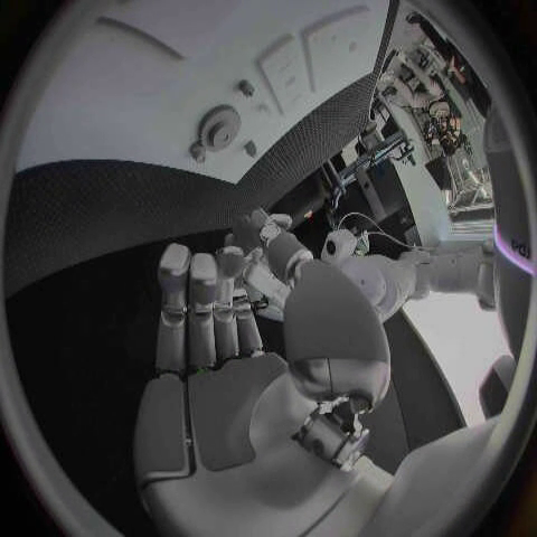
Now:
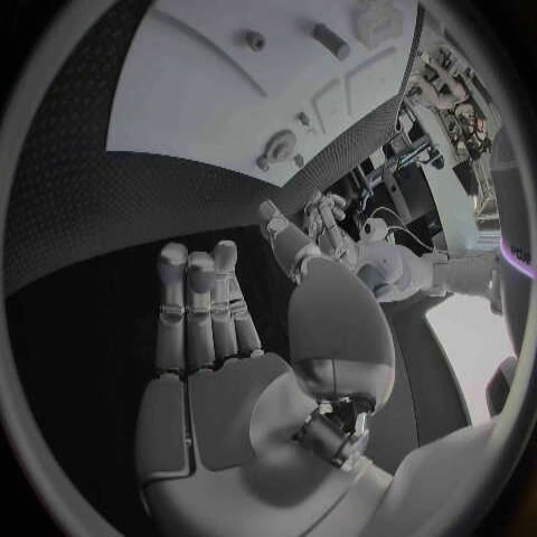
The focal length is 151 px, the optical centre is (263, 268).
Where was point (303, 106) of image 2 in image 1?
[245, 72]
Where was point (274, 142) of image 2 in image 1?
[208, 122]
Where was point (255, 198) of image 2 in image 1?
[205, 200]
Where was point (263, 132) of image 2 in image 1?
[190, 110]
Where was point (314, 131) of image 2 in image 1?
[267, 109]
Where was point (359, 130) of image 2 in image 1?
[327, 114]
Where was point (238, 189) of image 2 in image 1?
[177, 189]
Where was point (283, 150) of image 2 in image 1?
[220, 132]
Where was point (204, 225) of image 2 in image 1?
[145, 235]
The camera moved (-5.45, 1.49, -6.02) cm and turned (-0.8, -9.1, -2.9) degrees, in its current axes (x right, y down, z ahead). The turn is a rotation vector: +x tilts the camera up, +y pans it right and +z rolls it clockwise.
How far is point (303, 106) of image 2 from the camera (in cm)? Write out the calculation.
In image 1: (245, 72)
Lens distortion: too large to triangulate
Depth by eye ≈ 17.3 cm
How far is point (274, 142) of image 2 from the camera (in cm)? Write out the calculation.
In image 1: (208, 122)
Lens distortion: too large to triangulate
Depth by eye ≈ 21.2 cm
